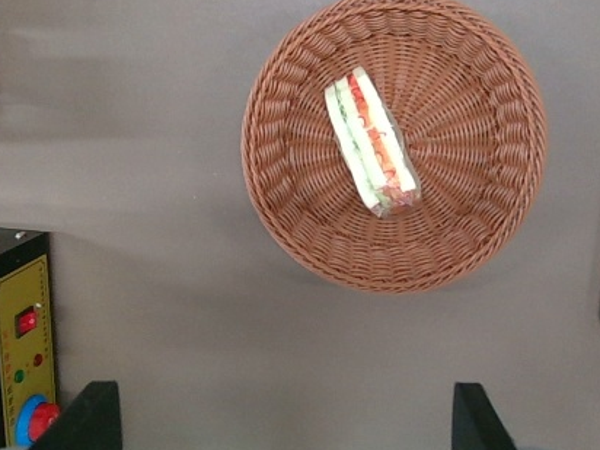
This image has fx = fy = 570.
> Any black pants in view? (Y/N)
N
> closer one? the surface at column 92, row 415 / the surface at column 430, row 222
the surface at column 92, row 415
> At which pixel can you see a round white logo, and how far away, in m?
I don't see any round white logo in this image.
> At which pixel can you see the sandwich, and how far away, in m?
column 373, row 140, 0.500 m
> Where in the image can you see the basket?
column 475, row 70
